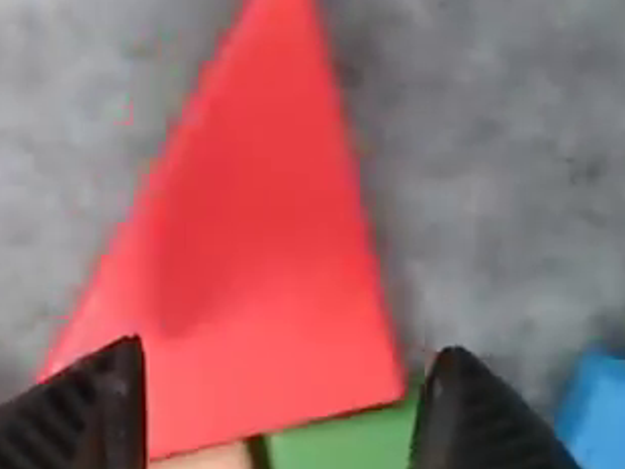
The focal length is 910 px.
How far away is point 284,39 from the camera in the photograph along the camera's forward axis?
11.9cm

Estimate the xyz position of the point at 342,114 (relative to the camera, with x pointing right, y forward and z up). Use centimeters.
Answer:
(0.4, 12.9, 1.7)

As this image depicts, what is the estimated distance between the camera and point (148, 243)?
5.08 inches

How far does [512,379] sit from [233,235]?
5.2 cm

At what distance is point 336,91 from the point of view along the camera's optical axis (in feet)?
0.419

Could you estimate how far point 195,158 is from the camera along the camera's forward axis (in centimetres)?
12.5

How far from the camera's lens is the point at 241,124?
123 mm

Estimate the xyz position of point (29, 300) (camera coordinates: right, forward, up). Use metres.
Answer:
(-0.044, 0.138, -0.010)

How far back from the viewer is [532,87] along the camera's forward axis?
130 millimetres

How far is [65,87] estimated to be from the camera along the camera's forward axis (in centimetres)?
12.5

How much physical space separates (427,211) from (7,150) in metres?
0.062

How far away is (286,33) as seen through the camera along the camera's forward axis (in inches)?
4.67

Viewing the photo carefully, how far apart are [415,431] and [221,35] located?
5.9 cm

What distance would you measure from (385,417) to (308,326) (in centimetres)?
2.0

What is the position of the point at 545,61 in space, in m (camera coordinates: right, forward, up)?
(0.031, 0.128, 0.024)

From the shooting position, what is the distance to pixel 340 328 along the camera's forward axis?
13.5 cm

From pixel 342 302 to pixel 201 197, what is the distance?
2.6cm

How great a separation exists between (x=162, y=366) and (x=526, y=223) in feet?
0.190
